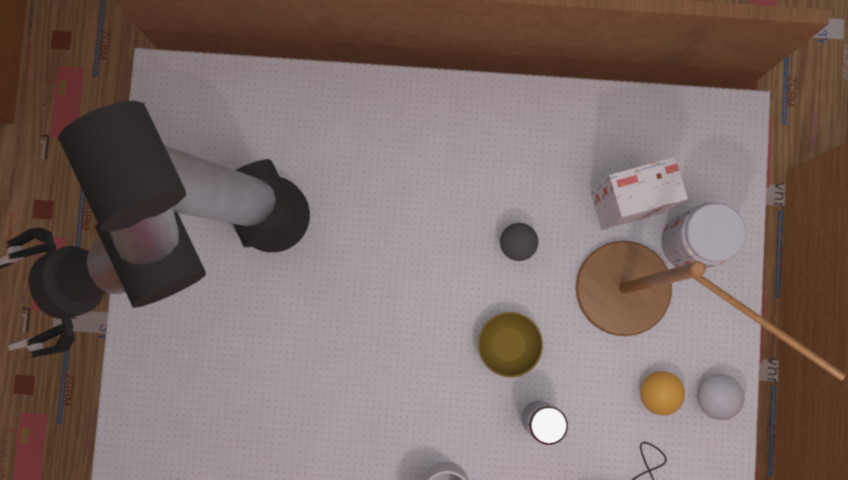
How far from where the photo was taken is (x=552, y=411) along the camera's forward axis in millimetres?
1400

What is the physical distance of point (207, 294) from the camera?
5.091 ft

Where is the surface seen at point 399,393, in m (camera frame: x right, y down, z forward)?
(-0.037, 0.229, 1.536)

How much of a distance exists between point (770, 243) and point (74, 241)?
1528 mm

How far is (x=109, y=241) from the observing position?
1.080m

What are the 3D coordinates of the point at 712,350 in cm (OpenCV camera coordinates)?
(43.1, 16.5, 154.0)

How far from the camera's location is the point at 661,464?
1521 millimetres

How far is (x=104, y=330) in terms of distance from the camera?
88.40 inches

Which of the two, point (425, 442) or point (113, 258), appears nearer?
point (113, 258)

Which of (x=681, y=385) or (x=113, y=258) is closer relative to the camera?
(x=113, y=258)

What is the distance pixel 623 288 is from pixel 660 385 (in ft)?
0.486

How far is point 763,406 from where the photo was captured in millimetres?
2222

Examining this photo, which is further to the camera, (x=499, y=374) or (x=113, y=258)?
(x=499, y=374)

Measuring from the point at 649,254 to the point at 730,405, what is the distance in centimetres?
24.7

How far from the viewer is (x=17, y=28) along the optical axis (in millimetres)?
2271

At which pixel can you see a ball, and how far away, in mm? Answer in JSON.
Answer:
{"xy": [662, 393], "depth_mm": 1471}

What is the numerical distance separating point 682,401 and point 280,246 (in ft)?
2.057

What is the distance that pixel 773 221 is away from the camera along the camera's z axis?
2.261 metres
